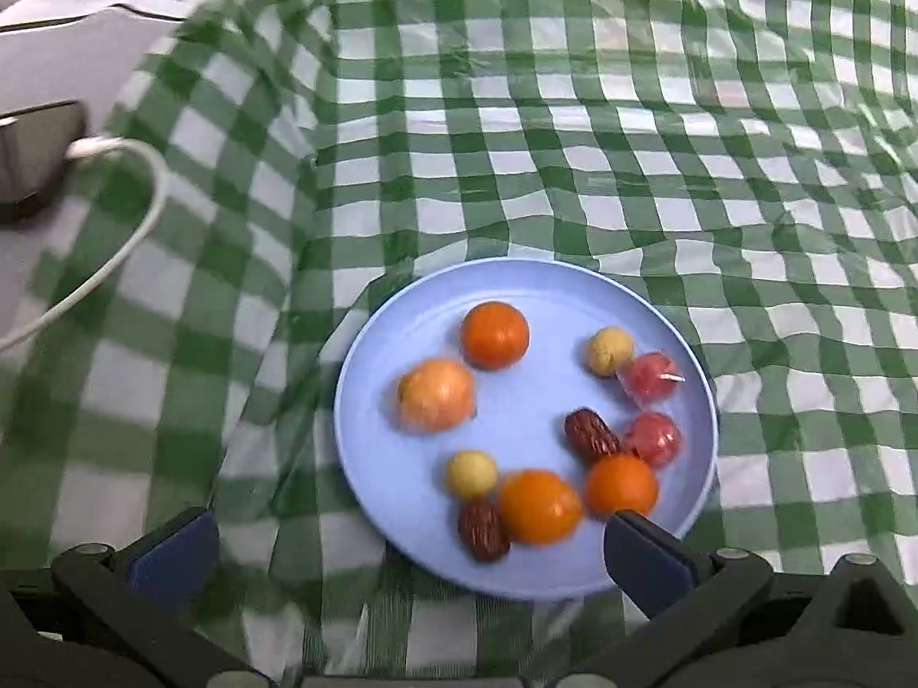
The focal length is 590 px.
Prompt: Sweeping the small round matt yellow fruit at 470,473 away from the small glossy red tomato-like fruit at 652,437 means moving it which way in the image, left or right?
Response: left

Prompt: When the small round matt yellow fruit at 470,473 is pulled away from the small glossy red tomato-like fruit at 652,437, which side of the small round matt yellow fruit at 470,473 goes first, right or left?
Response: left

